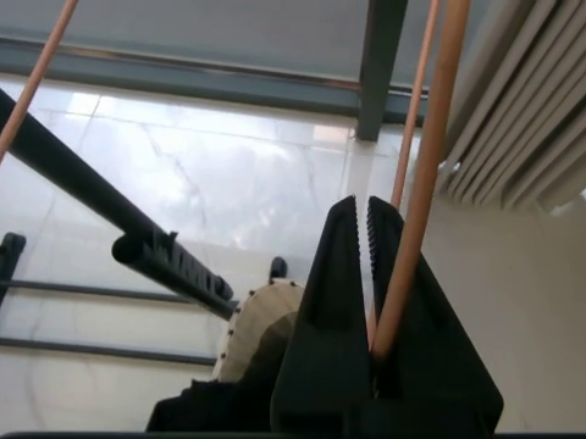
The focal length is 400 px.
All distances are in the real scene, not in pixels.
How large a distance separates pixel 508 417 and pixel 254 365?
2.258 feet

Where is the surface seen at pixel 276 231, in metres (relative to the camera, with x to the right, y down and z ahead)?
(-0.042, 0.032, 1.106)

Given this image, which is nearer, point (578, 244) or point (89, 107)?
point (578, 244)

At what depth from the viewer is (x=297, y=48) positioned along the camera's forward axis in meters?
1.081

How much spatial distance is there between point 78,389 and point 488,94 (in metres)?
1.146

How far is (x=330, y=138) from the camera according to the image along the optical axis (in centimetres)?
119.4

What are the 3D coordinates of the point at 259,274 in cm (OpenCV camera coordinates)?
(-8.6, 14.8, 106.7)

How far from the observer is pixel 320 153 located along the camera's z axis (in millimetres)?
1180

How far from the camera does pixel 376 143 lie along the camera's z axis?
1183mm

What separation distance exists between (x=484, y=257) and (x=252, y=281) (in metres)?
0.635

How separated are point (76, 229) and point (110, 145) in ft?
0.883

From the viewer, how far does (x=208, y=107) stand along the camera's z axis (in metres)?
1.249

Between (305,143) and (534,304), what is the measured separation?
781 millimetres

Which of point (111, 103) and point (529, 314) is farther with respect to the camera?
point (111, 103)

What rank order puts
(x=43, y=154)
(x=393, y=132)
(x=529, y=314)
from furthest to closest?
1. (x=393, y=132)
2. (x=529, y=314)
3. (x=43, y=154)

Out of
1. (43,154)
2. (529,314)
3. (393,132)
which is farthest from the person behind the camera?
(393,132)

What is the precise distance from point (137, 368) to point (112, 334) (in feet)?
0.362

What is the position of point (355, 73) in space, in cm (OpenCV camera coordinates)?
(18.4, -42.3, 113.1)

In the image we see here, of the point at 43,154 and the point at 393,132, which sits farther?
the point at 393,132

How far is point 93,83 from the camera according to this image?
127.5cm

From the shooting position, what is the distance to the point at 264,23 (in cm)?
102.3

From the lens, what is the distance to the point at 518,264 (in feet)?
3.375

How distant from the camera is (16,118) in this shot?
0.191 m
